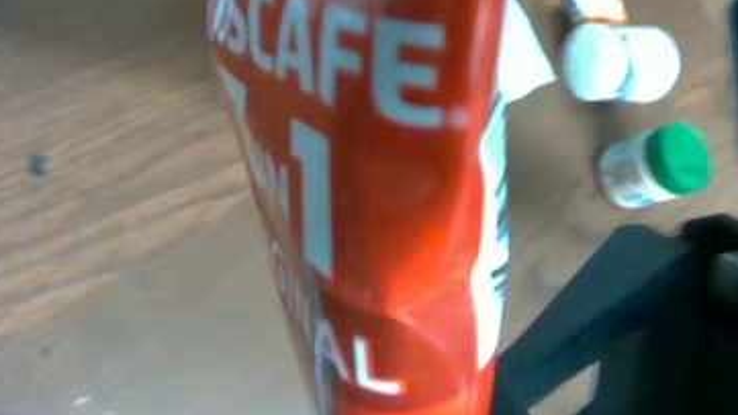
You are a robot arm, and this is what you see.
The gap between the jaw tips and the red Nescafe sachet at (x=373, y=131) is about 2.0 in.
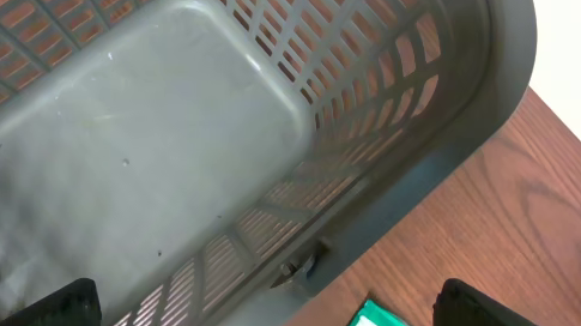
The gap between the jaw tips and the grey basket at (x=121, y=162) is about 13.5 in.
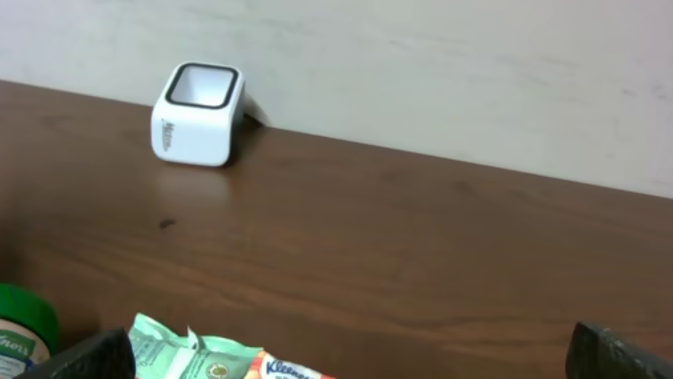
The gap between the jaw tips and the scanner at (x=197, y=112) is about 16.9 in.
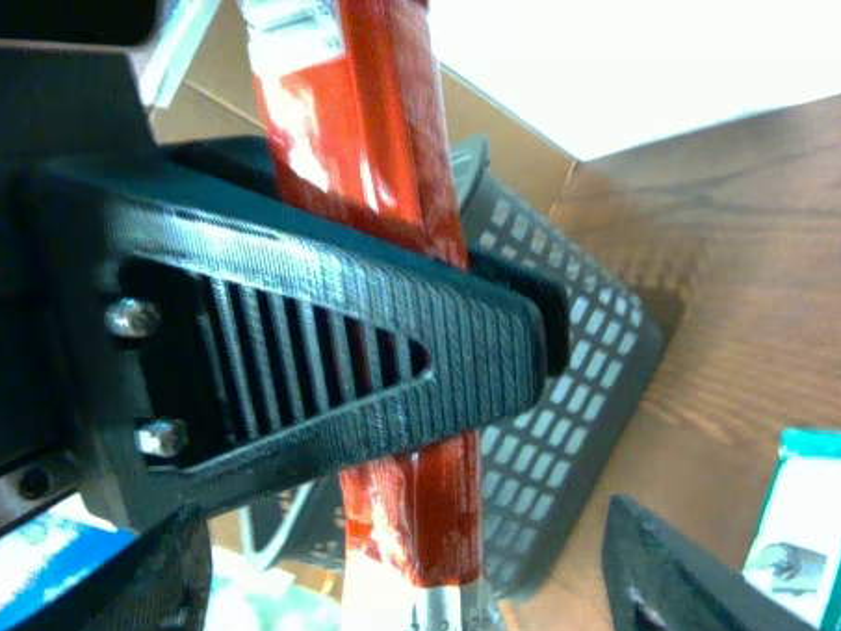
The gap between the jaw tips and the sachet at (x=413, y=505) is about 0.3 in.
